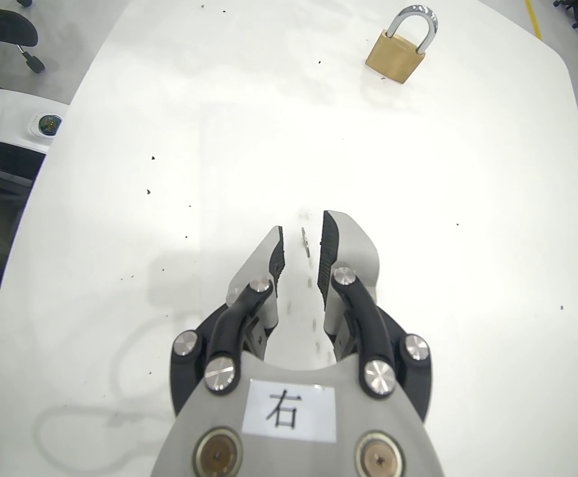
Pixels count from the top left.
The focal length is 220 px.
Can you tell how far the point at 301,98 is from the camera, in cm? About 18.4 cm.
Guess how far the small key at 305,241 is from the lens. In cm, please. Its depth is about 15.6 cm.
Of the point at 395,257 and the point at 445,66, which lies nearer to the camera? Going with the point at 395,257.
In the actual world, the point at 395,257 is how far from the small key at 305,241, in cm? About 7.3 cm apart.
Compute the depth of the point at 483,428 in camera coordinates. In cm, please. That's 15.4 cm.
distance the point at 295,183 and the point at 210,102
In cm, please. approx 9.7 cm
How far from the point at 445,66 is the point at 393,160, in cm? My estimate is 14.4 cm.
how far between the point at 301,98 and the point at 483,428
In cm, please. Roughly 31.9 cm.
